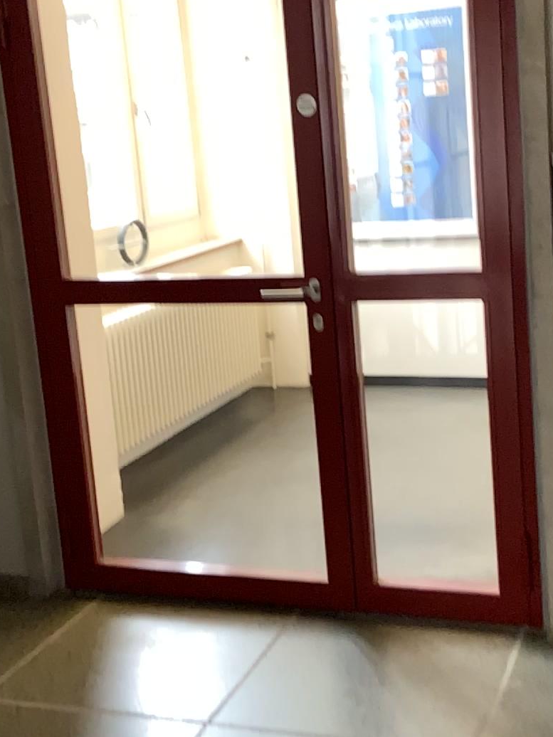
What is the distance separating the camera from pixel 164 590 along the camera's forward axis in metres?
3.88

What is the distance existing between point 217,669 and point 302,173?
4.85 ft

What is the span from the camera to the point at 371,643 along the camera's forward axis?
344 cm

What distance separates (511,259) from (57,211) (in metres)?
1.56

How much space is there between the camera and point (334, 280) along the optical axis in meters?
3.37

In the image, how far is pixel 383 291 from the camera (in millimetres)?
3412

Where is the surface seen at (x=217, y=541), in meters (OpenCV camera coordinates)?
(-0.22, 0.64, 4.28)

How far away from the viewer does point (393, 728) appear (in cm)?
296

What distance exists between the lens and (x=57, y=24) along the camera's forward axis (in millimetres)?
4092

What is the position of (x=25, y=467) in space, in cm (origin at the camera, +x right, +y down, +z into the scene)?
(-86, 34, 400)

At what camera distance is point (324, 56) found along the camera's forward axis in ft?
10.8

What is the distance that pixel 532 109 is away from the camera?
298 cm

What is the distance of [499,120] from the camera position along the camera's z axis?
3.01m

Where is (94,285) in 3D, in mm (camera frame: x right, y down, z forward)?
(-607, -278, 3828)
